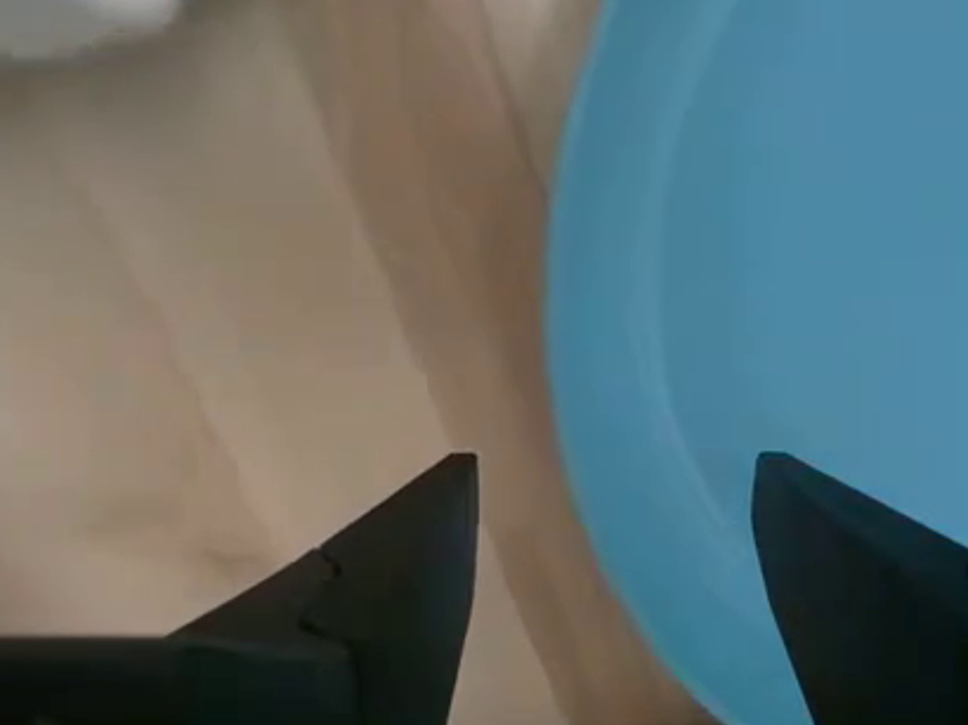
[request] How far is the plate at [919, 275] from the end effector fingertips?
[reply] About 105 mm from the plate at [919, 275].
